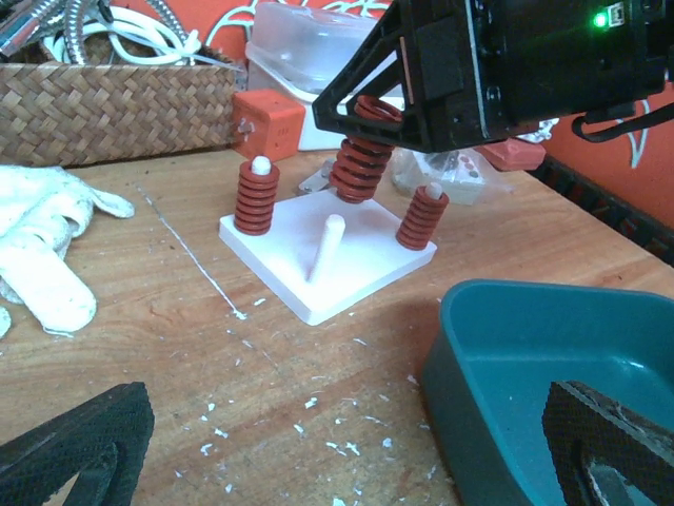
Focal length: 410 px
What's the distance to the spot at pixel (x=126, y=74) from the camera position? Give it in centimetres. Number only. 33.1
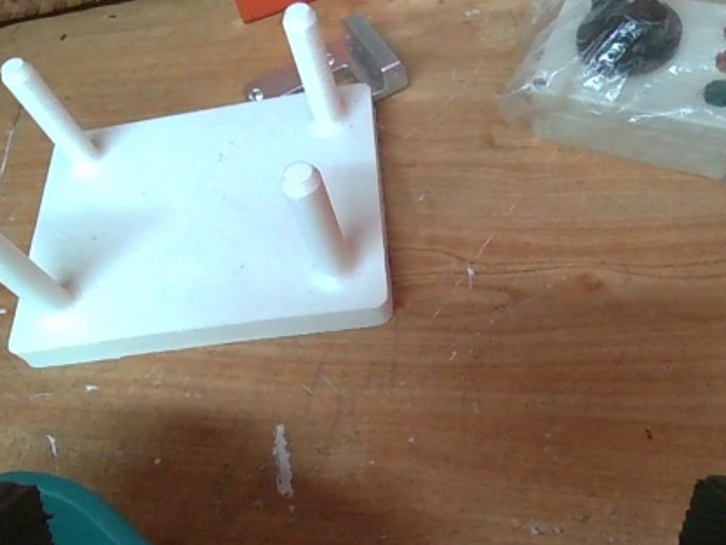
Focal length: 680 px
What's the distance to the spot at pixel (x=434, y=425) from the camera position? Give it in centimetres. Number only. 24.6
